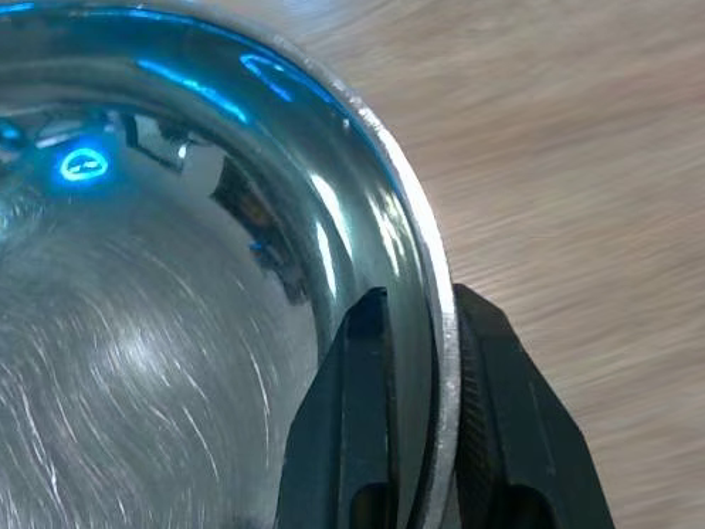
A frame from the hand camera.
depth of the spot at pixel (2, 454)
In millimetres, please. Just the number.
124
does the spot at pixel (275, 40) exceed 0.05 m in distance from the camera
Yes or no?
yes
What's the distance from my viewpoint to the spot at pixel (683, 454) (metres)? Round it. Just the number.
0.14
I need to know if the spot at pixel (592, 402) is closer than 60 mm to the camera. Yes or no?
no
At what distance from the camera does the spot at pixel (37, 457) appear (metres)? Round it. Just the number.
0.12
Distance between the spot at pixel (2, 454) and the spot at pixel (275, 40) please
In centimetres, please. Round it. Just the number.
11
